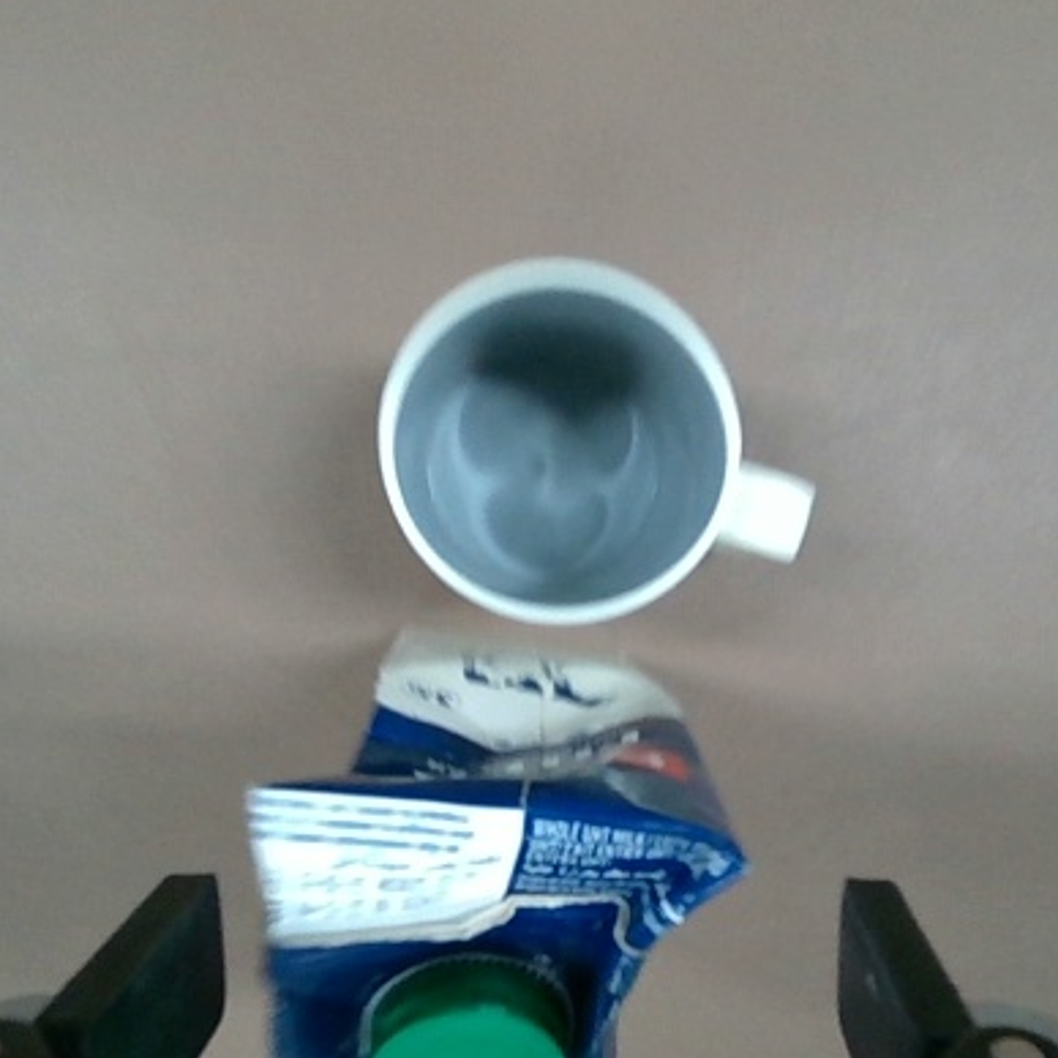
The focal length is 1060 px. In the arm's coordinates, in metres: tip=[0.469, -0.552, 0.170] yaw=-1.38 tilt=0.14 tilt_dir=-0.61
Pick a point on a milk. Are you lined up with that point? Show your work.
Milk: pixel (494, 931)
Going straight down, the gripper lands at: (530, 944)
Offset right in the picture ≈ -0.006 m
Offset up in the picture ≈ 0.001 m
Picture right, in the arm's axes = (cos(yaw), sin(yaw)) = (cos(-1.38), sin(-1.38)) = (0.190, -0.982)
Picture up, in the arm's axes = (-sin(yaw), cos(yaw)) = (0.982, 0.190)
Move = offset right × picture right + offset up × picture up = -0.006 × (0.190, -0.982) + 0.001 × (0.982, 0.190) = (0.000, 0.006) m
Goal = tip + move = (0.469, -0.552) + (0.000, 0.006) = (0.469, -0.546) m
Distance to move = √(0.000² + 0.006²) = 0.006 m
Lined up (within 0.02 m)? 0.006 < 0.02, so yes
